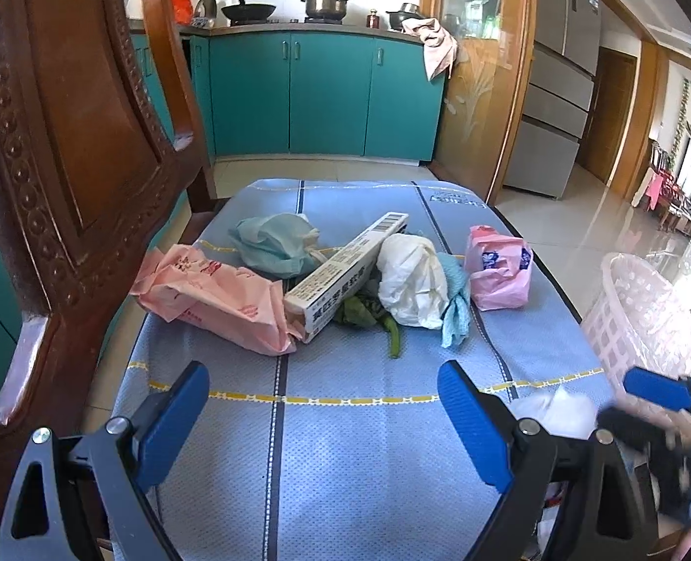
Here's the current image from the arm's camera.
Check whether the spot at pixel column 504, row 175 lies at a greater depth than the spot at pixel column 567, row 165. No.
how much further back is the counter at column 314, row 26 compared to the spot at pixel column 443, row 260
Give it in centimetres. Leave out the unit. 86.0
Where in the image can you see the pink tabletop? Pink tabletop not visible.
